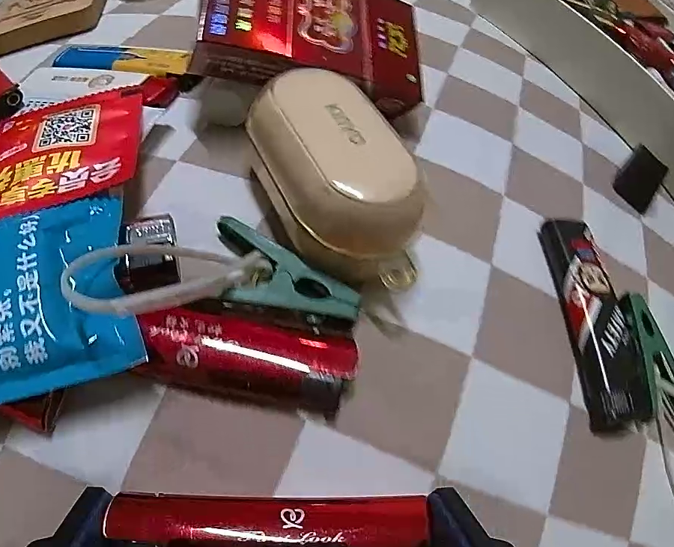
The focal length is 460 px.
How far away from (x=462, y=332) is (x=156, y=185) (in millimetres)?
115

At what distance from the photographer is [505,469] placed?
12.2cm

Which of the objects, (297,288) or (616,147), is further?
(616,147)

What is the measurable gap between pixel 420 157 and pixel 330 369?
0.103 metres

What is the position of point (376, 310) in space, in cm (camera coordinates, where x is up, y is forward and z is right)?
(-1.1, 14.2, 1.2)

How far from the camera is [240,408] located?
0.119m

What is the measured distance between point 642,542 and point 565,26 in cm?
27.3

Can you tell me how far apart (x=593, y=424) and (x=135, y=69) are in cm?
22.9

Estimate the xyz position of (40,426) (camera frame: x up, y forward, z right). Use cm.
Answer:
(-3.9, 10.2, -8.0)

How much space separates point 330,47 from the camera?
0.520ft

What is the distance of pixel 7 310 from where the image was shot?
0.322ft

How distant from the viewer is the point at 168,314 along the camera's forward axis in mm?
120

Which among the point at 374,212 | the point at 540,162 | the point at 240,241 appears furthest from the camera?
the point at 540,162

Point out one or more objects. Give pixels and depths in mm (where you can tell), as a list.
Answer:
- black lighter [593,322]: 144 mm
- teal clip [289,287]: 131 mm
- red carton [305,18]: 157 mm
- long white container [642,105]
- beige case [334,164]: 124 mm
- red lighter [267,539]: 92 mm

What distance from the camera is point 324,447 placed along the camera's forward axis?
117 mm

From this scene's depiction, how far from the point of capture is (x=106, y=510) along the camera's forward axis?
0.090 meters

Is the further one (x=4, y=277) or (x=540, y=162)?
(x=540, y=162)

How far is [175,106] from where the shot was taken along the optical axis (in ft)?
0.583
